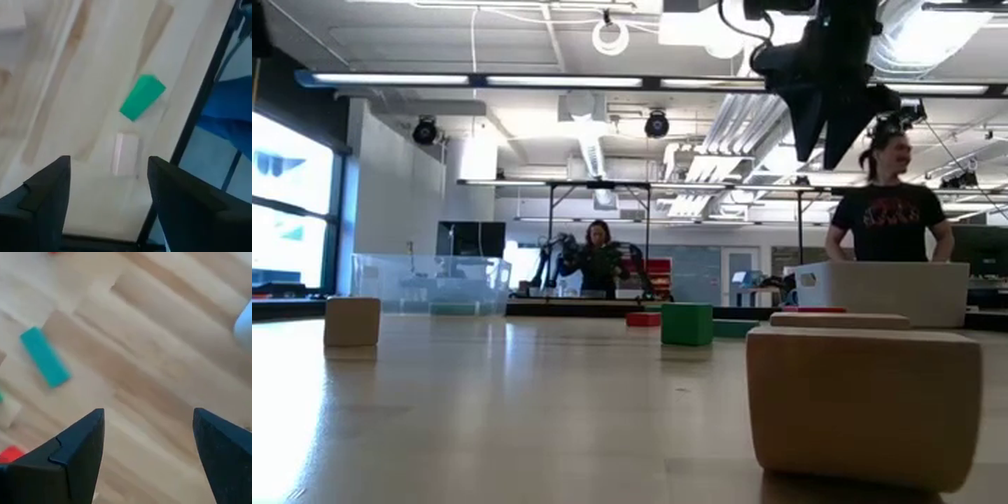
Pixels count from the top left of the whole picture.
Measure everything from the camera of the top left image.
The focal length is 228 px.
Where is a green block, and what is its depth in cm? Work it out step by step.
Location: (142, 97)
Endpoints: (123, 114), (157, 78)
Apparent size = √((157 − 123)² + (114 − 78)²) = 50 px
Actual size ≈ 6.7 cm
Depth = focal length × actual size / apparent size = 228 × 6.7 / 50 = 30.6 cm
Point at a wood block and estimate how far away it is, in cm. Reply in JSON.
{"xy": [126, 152], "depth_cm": 34.5}
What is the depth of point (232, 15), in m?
0.363
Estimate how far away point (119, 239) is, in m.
0.381
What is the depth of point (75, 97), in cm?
29.5
